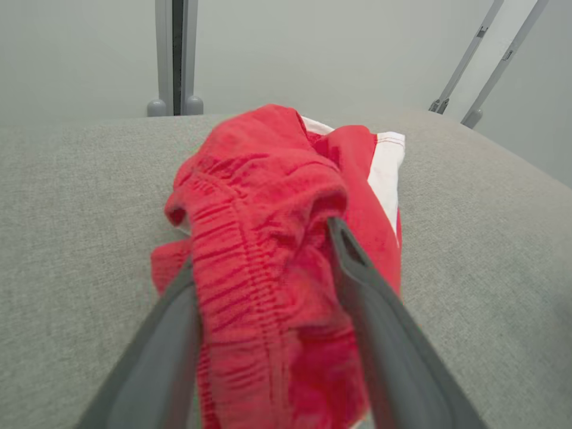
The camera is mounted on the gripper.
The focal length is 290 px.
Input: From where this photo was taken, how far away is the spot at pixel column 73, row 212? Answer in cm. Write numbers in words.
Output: nineteen centimetres
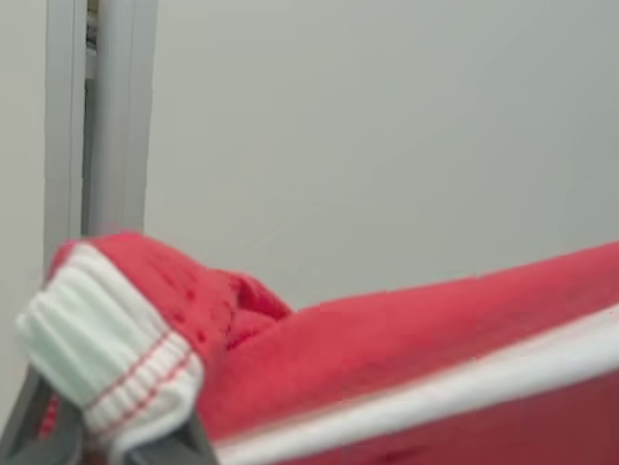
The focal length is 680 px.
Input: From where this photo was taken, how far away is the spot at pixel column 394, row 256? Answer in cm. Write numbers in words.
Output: sixty-six centimetres
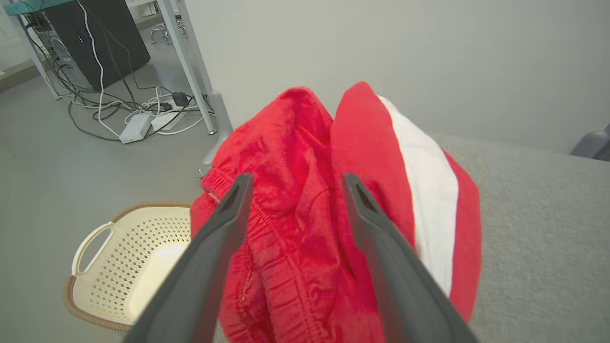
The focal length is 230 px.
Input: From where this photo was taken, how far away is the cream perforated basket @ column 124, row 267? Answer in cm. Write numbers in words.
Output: fifty-two centimetres
